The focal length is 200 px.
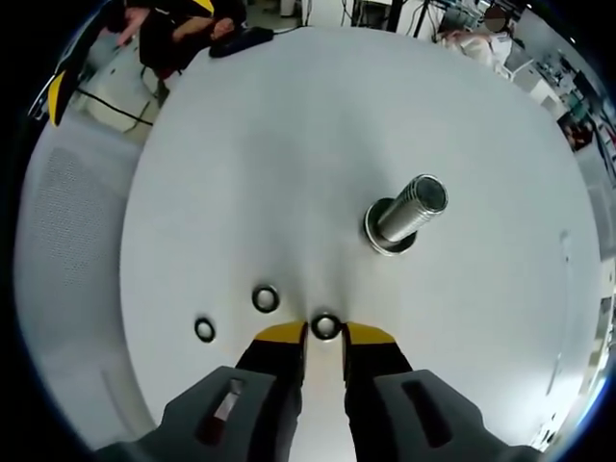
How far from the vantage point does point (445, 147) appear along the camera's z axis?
15.3cm

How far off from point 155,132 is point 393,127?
26.5 cm

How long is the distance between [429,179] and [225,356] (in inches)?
6.26

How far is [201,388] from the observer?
0.146 ft

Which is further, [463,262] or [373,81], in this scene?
[373,81]

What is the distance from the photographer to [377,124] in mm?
157

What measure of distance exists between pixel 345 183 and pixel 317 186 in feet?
0.066

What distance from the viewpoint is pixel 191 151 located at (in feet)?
0.508

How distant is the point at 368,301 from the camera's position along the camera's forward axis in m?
0.123

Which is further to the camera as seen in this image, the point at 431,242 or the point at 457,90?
the point at 457,90

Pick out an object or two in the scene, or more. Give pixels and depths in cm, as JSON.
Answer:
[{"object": "washer", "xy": [326, 328], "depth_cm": 12.0}]

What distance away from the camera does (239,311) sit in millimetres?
123

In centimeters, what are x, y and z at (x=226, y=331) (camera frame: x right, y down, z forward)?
(-6.0, 6.6, 11.9)

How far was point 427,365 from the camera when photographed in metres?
0.110

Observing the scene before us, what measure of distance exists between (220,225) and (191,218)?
0.029 meters

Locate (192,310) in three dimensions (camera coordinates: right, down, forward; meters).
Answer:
(-0.088, 0.055, 0.122)

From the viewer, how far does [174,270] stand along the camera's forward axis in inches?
5.08
